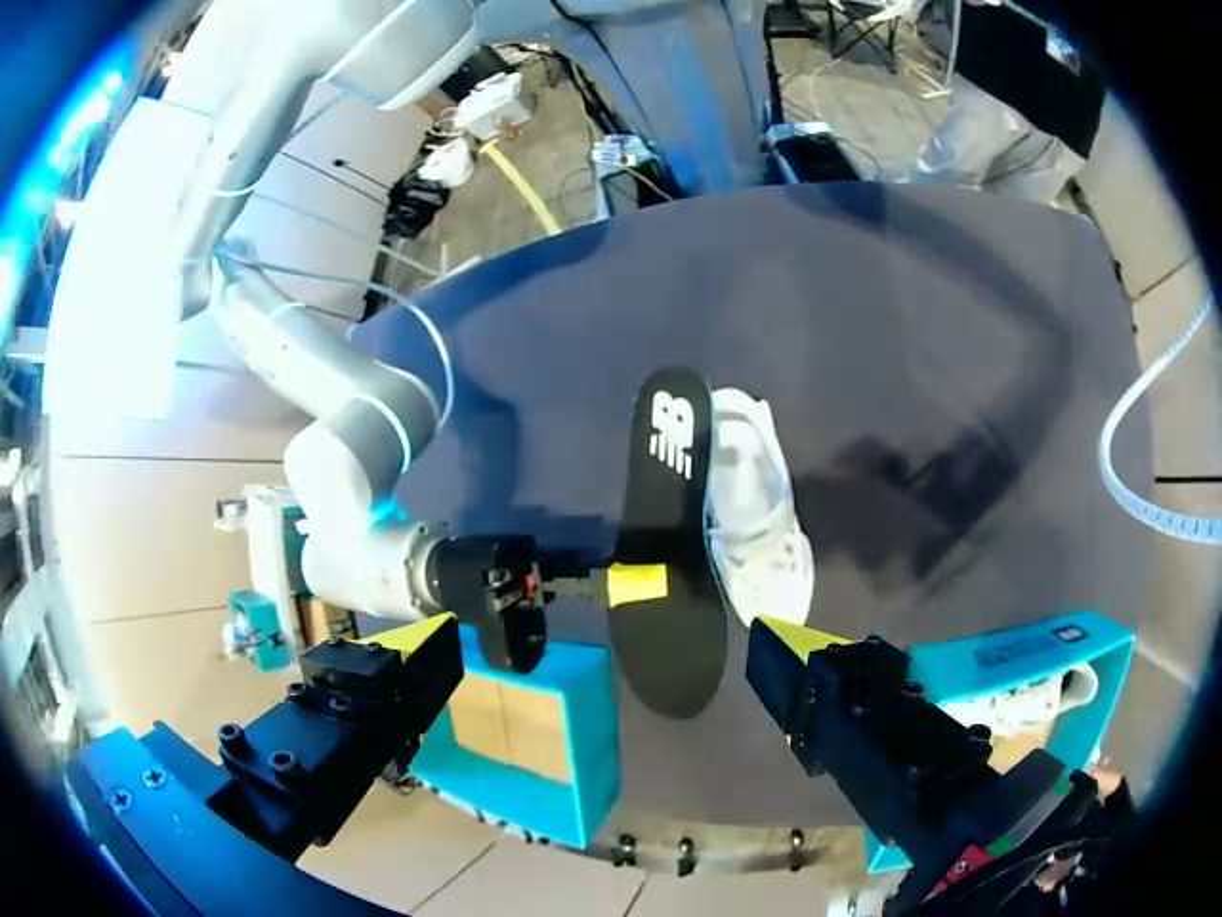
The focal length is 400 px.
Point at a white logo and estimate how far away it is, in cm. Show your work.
Pixel: (673, 415)
Edge pixels: (670, 466), (674, 397)
Span in the image = sqrt((674 - 670)^2 + (466 - 397)^2) = 69 px
Physical span: about 4.8 cm
Depth = focal length * physical span / span in the image = 400 * 4.8 / 69 = 27.8 cm
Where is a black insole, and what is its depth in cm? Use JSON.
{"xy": [673, 639], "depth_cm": 26.8}
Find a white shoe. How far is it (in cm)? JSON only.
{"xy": [760, 554], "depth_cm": 35.3}
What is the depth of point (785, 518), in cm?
33.1
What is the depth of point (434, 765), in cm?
56.7
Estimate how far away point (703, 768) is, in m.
0.47
